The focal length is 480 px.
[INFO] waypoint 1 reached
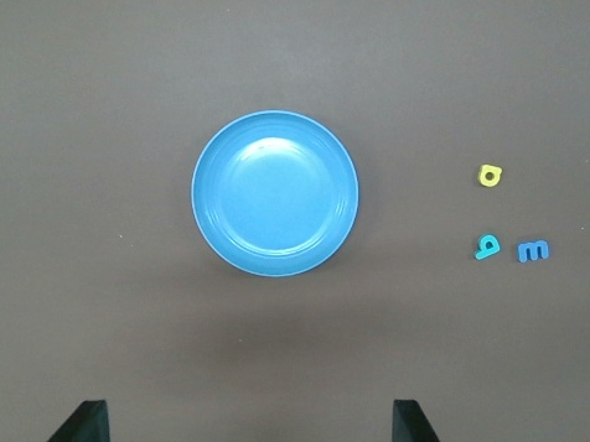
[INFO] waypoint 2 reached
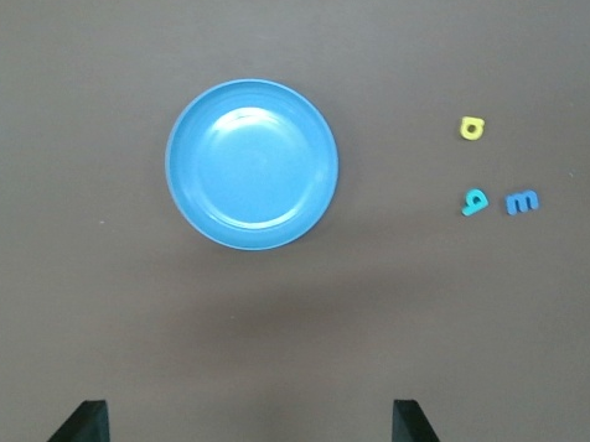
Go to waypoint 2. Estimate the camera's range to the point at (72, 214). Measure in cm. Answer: 58.8
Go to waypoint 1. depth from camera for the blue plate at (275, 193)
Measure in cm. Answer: 58.7
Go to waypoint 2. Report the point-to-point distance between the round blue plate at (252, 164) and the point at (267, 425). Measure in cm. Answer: 35.5
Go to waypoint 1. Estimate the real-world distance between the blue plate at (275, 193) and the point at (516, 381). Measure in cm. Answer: 40.2
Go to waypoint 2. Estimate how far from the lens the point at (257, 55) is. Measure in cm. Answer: 55.5
